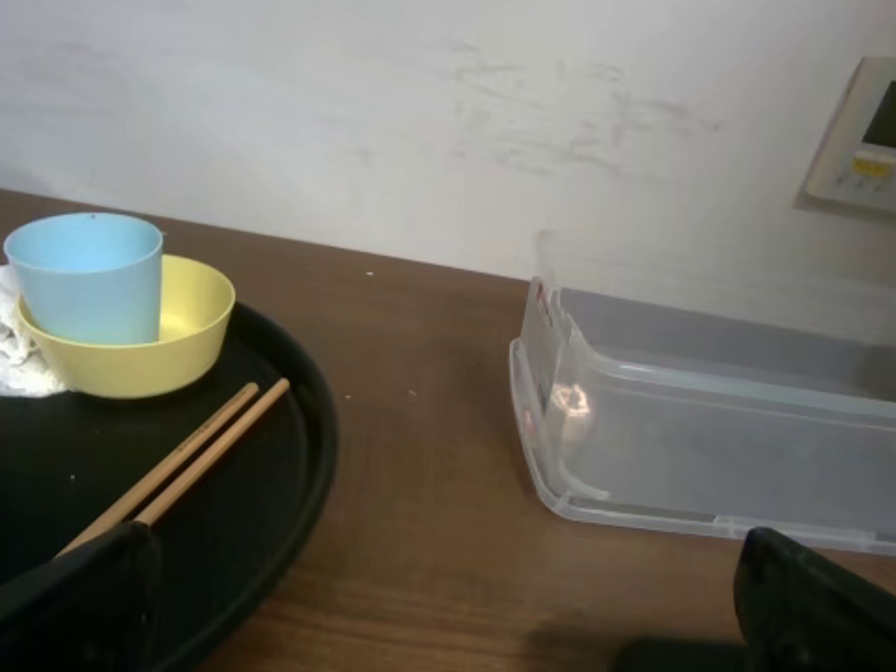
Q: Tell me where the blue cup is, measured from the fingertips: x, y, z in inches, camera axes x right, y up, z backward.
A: [-8.4, 3.2, -10.3]
